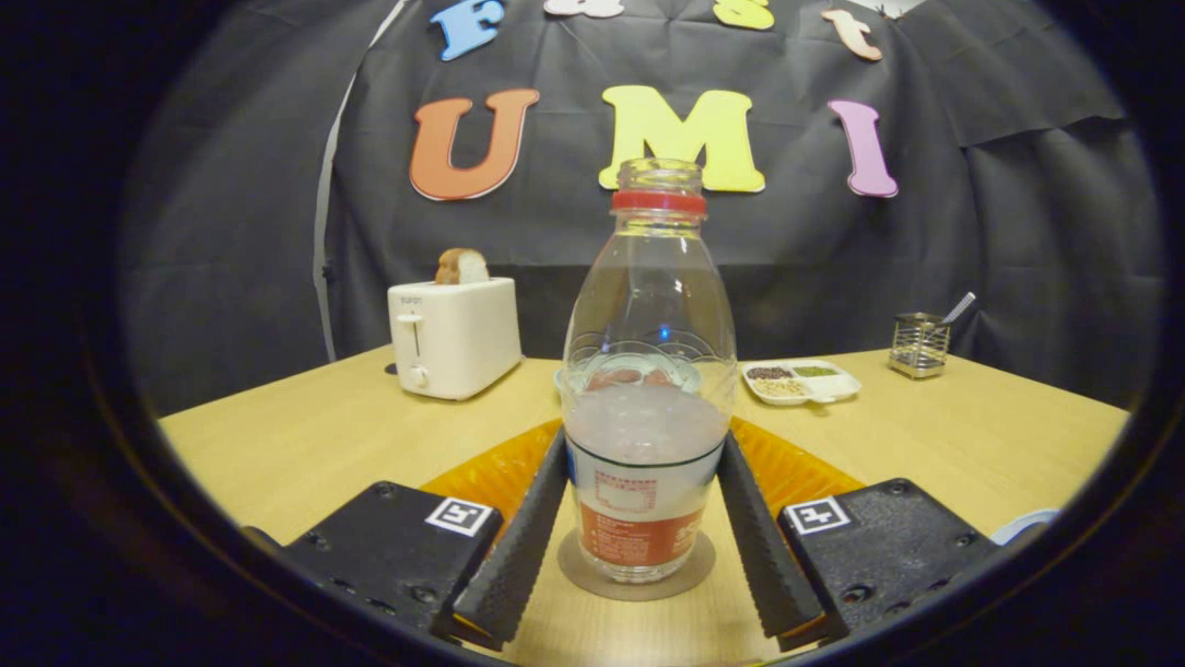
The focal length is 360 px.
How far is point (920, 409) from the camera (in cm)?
30.3
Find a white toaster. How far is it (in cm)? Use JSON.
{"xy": [453, 320], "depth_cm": 37.1}
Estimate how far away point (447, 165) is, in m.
0.64
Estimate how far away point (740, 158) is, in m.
0.67
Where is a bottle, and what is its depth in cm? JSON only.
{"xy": [647, 386], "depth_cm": 10.1}
